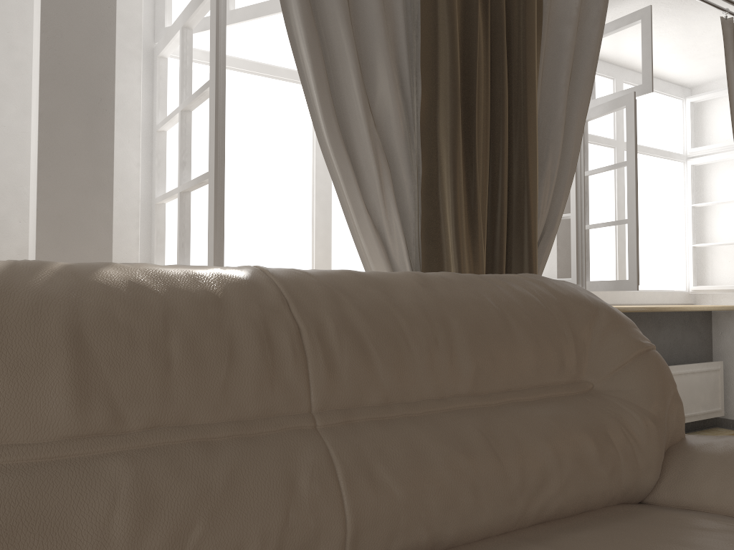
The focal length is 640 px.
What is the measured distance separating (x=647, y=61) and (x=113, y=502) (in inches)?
121

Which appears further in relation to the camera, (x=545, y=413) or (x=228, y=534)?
(x=545, y=413)

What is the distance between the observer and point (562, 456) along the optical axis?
107 cm

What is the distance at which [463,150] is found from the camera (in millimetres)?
2031

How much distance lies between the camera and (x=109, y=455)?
0.76 meters

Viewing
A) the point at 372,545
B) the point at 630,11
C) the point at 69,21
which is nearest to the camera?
the point at 372,545

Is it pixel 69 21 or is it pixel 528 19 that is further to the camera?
pixel 528 19

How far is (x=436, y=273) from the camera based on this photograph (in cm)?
134

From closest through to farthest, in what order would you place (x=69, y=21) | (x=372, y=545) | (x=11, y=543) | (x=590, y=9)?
1. (x=11, y=543)
2. (x=372, y=545)
3. (x=69, y=21)
4. (x=590, y=9)

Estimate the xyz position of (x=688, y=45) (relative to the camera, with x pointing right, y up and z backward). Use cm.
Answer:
(185, 132, -366)

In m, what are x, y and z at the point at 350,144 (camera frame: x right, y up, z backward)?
(-0.05, 0.40, -1.94)

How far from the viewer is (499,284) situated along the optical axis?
1336 millimetres

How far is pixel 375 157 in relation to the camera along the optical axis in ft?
6.29

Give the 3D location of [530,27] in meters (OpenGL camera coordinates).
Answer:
(0.56, 0.85, -2.19)

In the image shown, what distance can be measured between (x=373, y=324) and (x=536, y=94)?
1459mm

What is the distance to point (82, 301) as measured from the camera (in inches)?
33.4

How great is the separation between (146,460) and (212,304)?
0.81 ft

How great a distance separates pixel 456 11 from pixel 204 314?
58.3 inches

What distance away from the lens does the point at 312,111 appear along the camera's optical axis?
6.09 ft

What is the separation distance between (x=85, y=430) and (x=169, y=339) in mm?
155

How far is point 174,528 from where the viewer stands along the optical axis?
73cm

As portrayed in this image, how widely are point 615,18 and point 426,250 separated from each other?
7.06 feet

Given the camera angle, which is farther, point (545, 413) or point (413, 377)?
point (545, 413)
